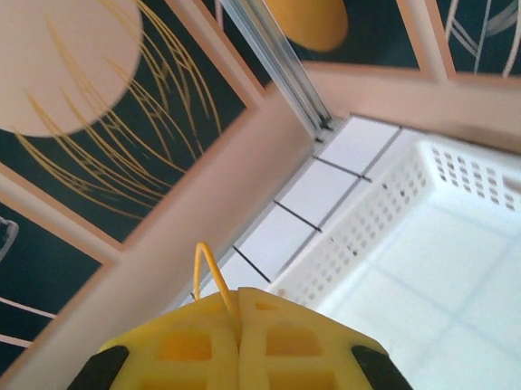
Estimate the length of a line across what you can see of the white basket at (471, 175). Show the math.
Actual size ≈ 22.5 cm
Edge pixels: (299, 255), (514, 156)
Size in pixels = √((514 − 299)² + (255 − 156)²) = 237 px
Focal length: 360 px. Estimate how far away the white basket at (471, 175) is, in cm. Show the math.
Distance from the camera = focal length × actual size / size in pixels = 360 × 22.5 / 237 = 34.2 cm
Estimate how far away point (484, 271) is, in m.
0.351
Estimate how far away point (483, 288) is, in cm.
34.3
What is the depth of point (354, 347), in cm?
6.2
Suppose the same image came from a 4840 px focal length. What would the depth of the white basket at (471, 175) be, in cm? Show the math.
Distance from the camera = focal length × actual size / size in pixels = 4840 × 22.5 / 237 = 459.5 cm
